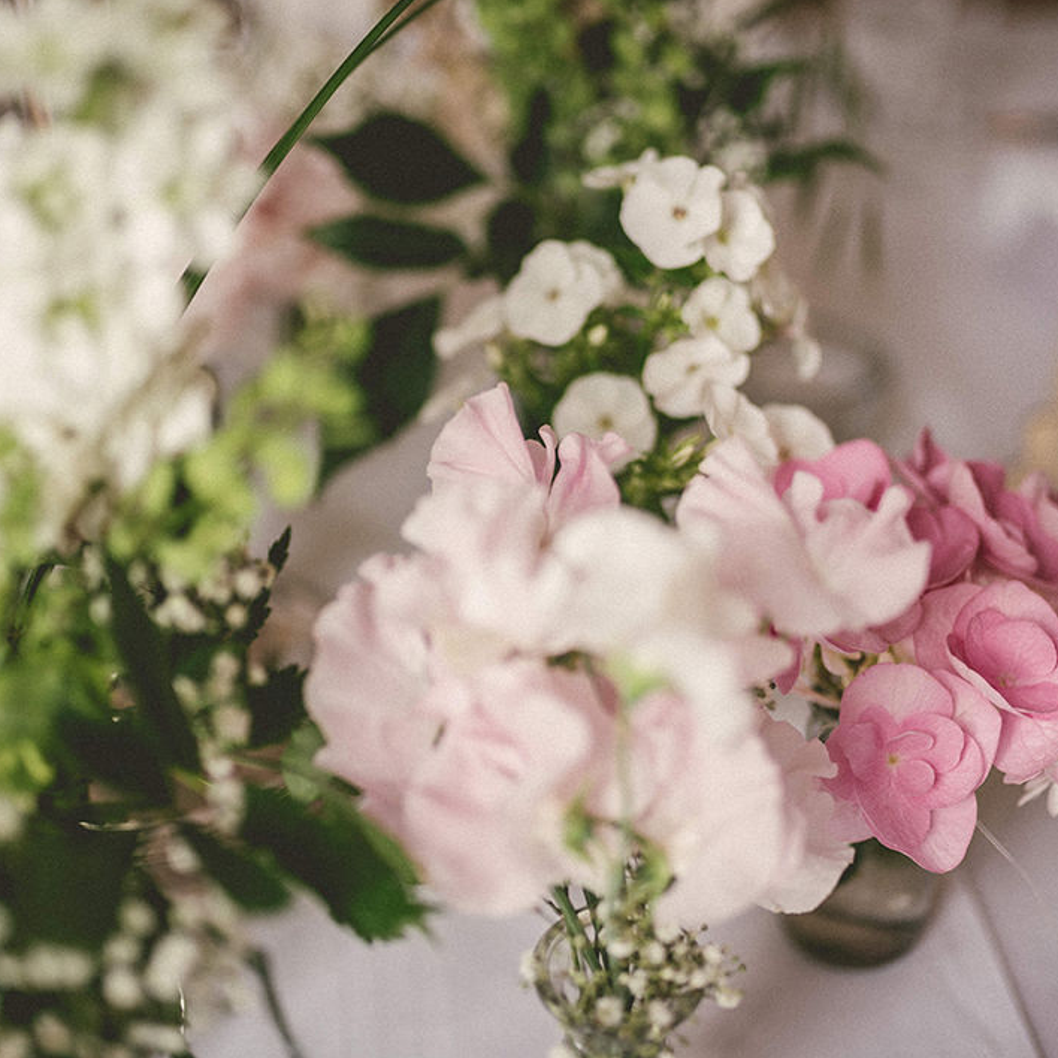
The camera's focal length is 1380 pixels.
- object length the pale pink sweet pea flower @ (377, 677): 50 mm.
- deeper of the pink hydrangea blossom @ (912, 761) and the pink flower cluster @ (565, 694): The pink hydrangea blossom.
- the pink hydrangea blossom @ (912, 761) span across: 38 mm.
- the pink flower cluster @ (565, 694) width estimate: 99 mm.
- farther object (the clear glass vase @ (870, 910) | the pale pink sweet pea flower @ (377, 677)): The clear glass vase.
